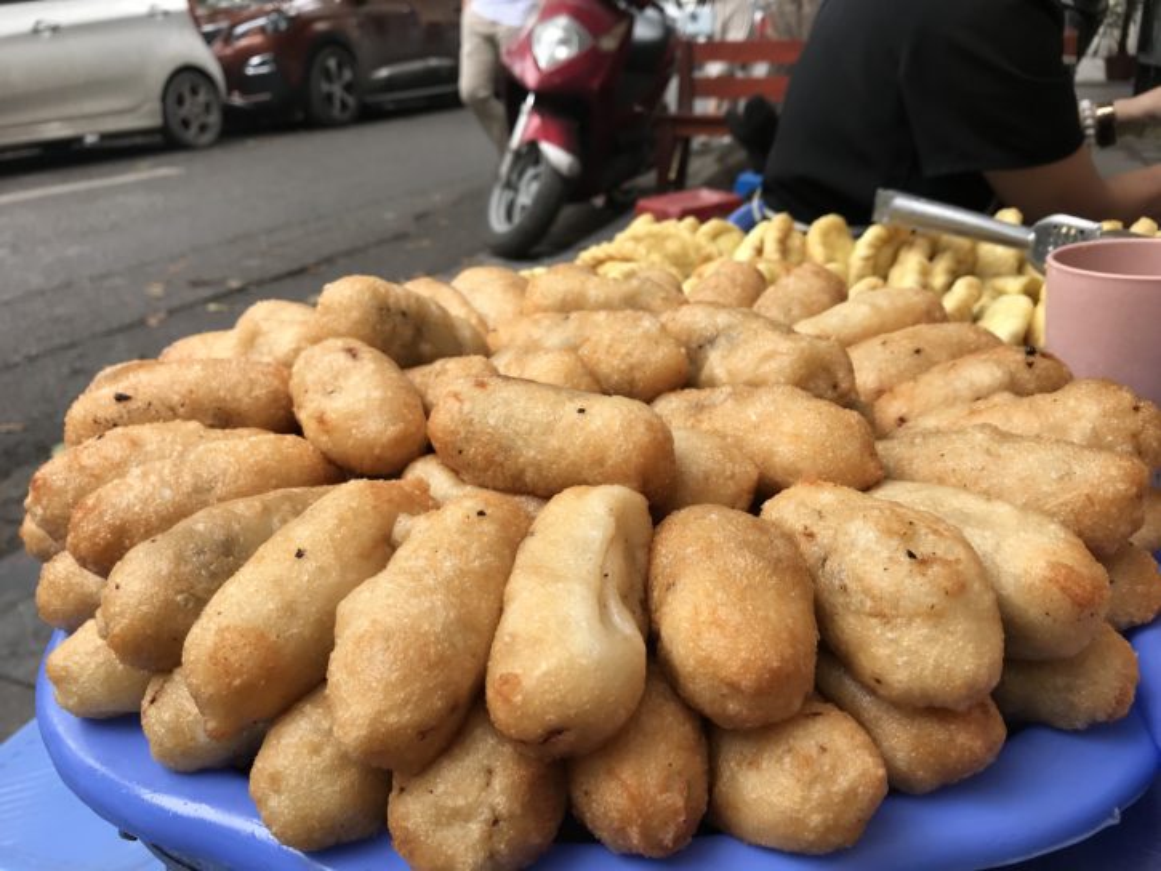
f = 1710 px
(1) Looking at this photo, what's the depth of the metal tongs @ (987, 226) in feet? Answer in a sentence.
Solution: Along the camera's viewing axis, the metal tongs @ (987, 226) is 4.1 feet out.
